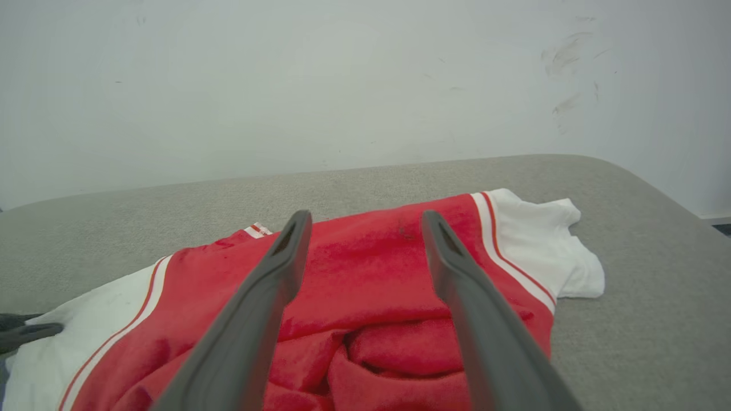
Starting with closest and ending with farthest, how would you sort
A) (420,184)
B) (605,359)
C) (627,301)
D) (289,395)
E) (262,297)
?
1. (262,297)
2. (289,395)
3. (605,359)
4. (627,301)
5. (420,184)

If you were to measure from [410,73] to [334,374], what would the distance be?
0.490 metres

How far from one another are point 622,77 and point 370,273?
0.611m

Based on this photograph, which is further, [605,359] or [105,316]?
[105,316]

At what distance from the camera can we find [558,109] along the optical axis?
0.515 metres

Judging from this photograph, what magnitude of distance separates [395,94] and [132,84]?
51.4 centimetres

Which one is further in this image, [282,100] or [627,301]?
[282,100]

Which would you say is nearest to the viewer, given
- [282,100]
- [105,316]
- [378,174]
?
[105,316]

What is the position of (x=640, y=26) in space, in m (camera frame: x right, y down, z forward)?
(0.465, -0.295, 0.436)

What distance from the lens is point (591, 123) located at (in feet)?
1.725

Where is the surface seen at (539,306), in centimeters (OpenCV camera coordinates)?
(11.7, 6.9, 18.1)

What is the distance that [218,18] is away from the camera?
46.5 centimetres

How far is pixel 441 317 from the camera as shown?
158mm

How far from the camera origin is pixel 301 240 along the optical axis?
92mm

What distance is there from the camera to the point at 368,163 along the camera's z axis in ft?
1.948

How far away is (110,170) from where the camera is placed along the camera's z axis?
0.637m

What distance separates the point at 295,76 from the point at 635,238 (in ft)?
1.736

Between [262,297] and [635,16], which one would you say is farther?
[635,16]

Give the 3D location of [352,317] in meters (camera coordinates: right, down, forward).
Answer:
(-0.006, 0.065, 0.158)

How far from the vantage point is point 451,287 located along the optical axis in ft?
0.264

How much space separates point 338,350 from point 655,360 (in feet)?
0.635

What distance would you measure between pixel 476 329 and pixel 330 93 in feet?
1.708

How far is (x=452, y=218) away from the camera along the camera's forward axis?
0.697ft
